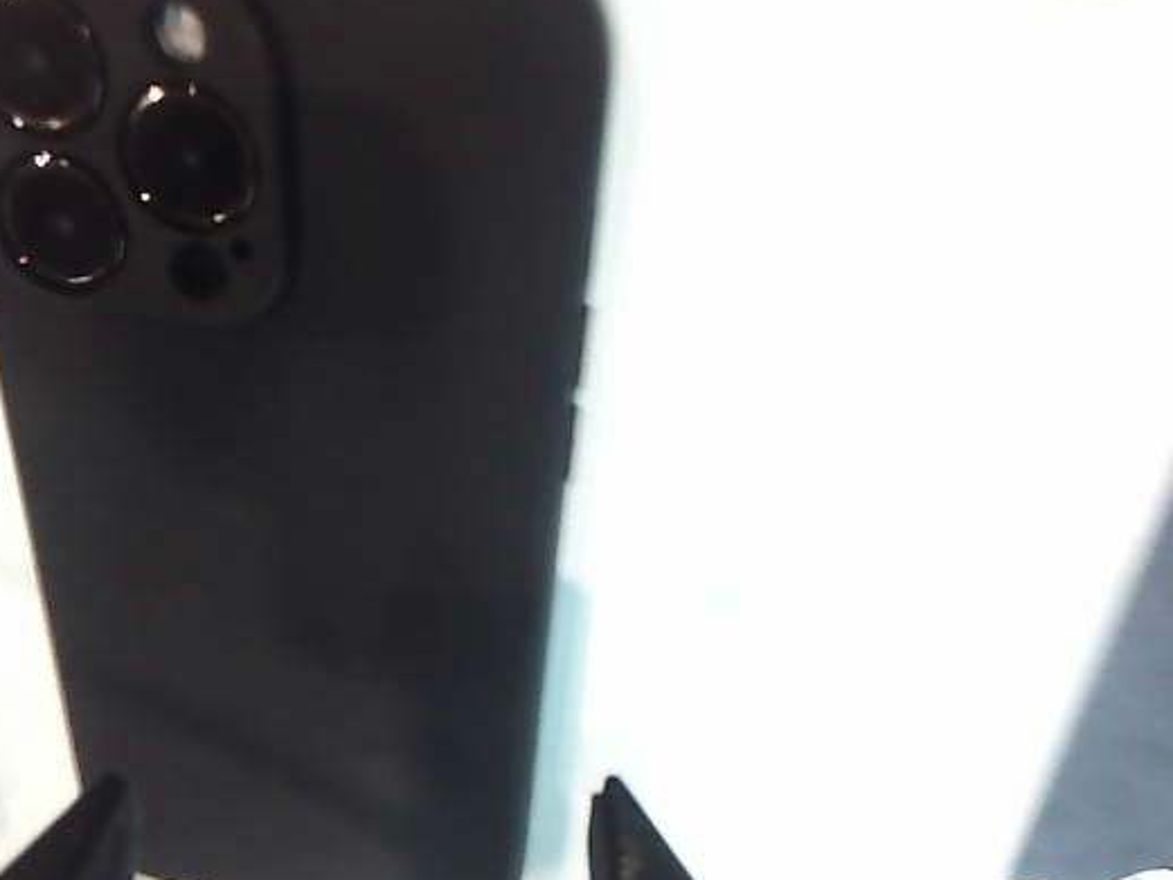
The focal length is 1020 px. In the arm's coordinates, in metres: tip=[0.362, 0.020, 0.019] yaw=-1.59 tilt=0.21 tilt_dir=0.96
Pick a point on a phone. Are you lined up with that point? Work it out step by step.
Phone: at (298, 491)
Where the gripper would land: (466, 553)
Gap right in the picture: about -0.022 m
Gap up in the picture: about 0.009 m
Picture right, in the arm's axes = (cos(yaw), sin(yaw)) = (cos(-1.59), sin(-1.59)) = (-0.019, -1.000)
Picture up, in the arm's axes = (-sin(yaw), cos(yaw)) = (1.000, -0.019)
Move = gap right * picture right + gap up * picture up = -0.022 * (-0.019, -1.000) + 0.009 * (1.000, -0.019) = (0.009, 0.022) m
Target = tip + move = (0.362, 0.020) + (0.009, 0.022) = (0.371, 0.042) m
Length of the move = sqrt(0.009^2 + 0.022^2) = 0.024 m
Lined up (within 0.02 m)? 0.024 >= 0.02, so no
